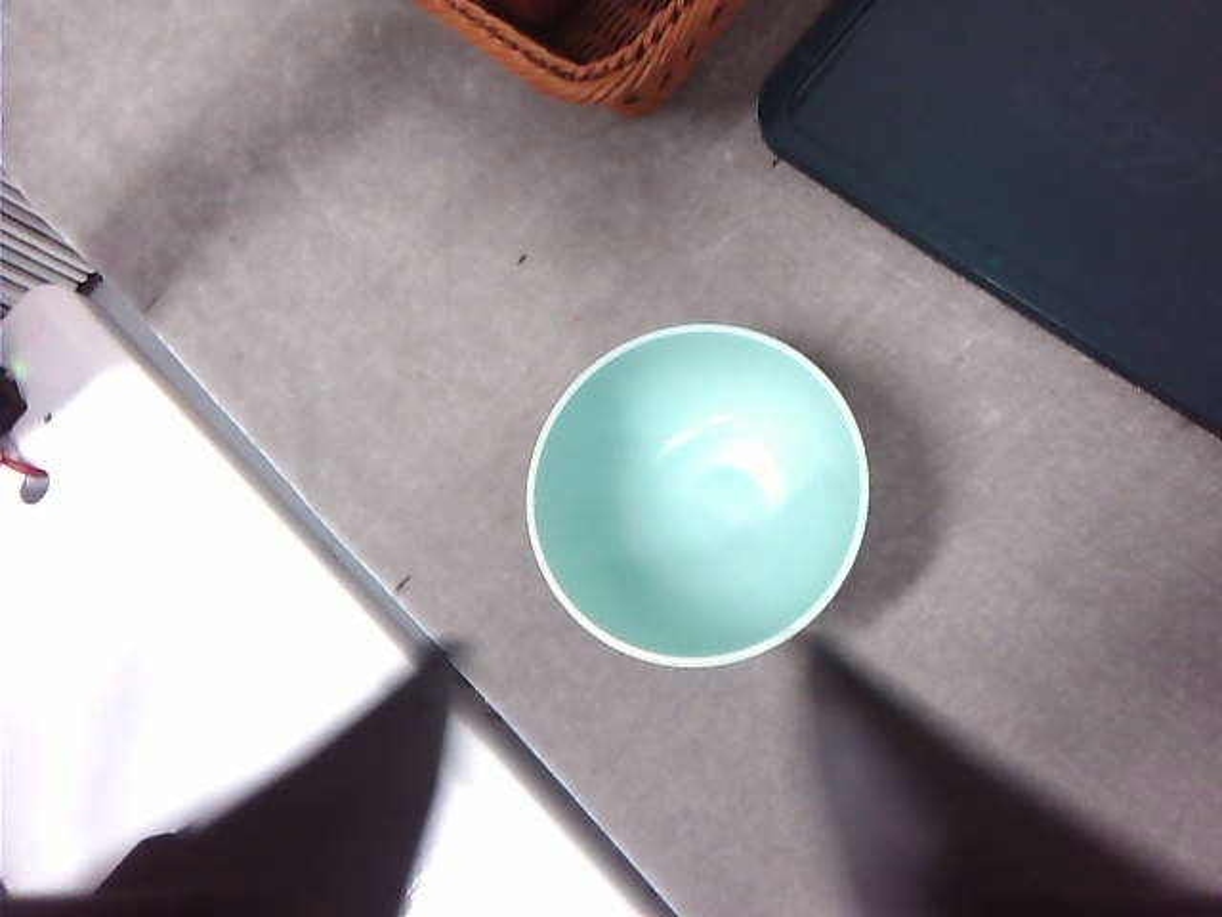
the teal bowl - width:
12 centimetres
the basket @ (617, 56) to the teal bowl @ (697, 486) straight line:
17 centimetres
